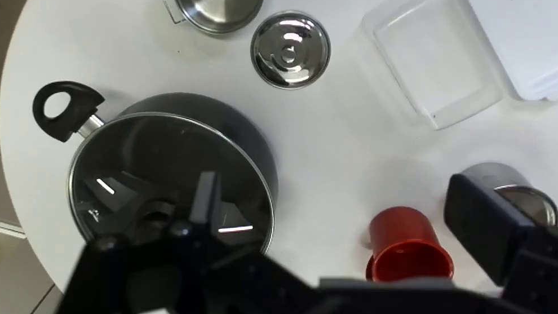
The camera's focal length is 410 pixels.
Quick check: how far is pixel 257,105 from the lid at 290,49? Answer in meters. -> 0.084
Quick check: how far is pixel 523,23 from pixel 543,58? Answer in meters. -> 0.046
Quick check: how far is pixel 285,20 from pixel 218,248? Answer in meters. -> 0.409
